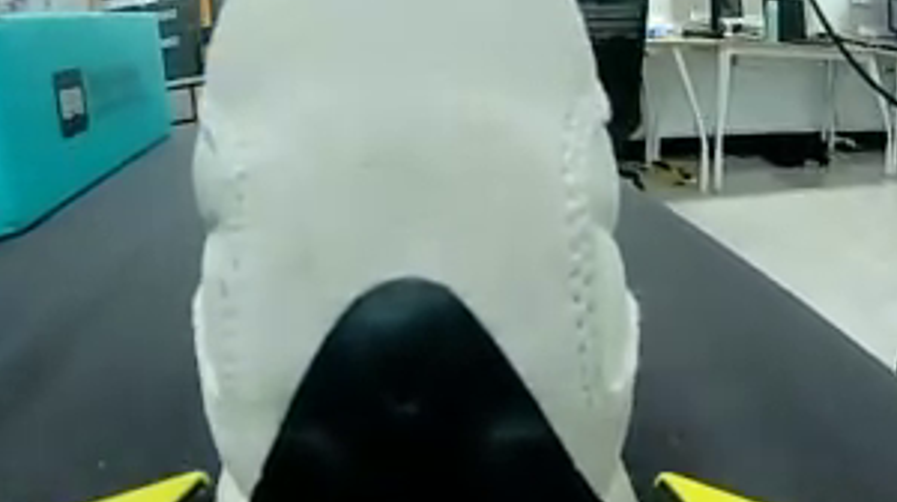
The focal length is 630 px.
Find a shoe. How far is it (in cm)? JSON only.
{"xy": [405, 115], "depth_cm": 6.6}
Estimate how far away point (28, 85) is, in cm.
39.0
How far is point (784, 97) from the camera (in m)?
3.24
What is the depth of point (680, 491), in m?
0.10
